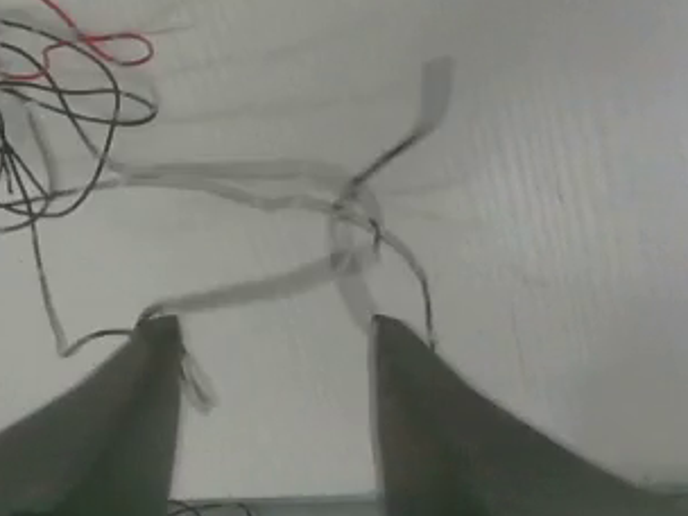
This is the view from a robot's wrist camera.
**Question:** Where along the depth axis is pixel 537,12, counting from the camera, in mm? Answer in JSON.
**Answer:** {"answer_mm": 248}

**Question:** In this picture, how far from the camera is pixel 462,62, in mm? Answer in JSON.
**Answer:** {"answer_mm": 259}

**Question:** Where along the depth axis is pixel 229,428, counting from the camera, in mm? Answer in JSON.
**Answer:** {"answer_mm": 346}

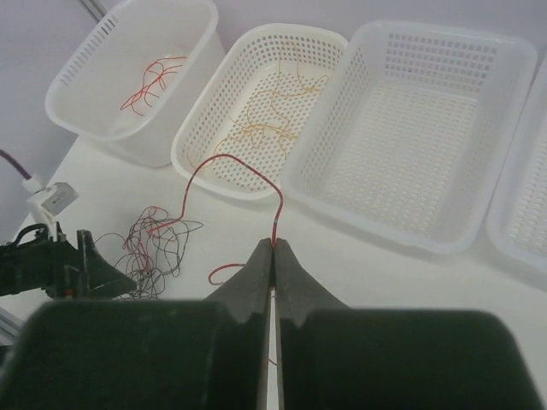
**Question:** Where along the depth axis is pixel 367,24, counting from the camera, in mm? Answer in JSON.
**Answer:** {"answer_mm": 571}

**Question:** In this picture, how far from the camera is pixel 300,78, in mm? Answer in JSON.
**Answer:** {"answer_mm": 693}

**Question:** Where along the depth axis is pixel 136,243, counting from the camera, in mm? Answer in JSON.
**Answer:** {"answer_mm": 636}

